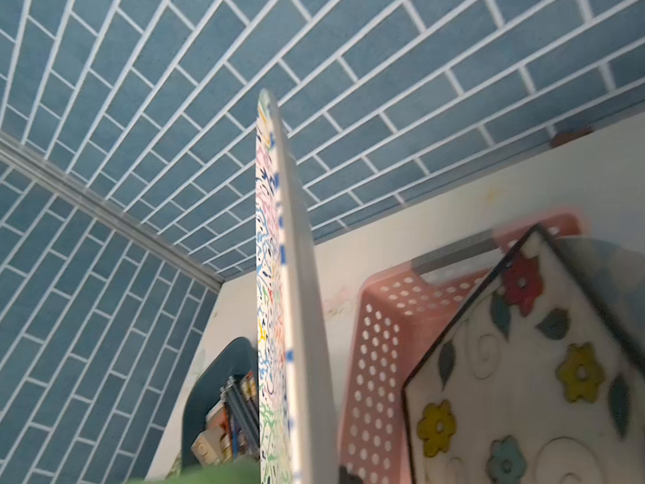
[INFO] the square flowered dish at 579,422 camera range: 214 mm
[INFO] point 32,57 observed depth: 564 mm
[INFO] camera-nearest of point 40,145 and point 125,40: Point 125,40
[INFO] 3D distance between point 175,31 and the square flowered dish at 579,422: 544 mm
[INFO] point 175,31 depth: 486 mm
